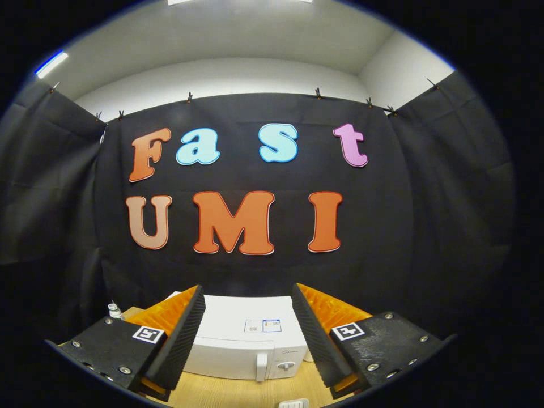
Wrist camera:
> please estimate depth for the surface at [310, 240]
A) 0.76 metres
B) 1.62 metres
A)
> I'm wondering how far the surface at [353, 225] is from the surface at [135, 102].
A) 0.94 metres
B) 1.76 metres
B)
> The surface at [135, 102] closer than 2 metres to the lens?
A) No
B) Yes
B)
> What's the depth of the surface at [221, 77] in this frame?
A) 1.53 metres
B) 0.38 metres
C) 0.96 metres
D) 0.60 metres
C)
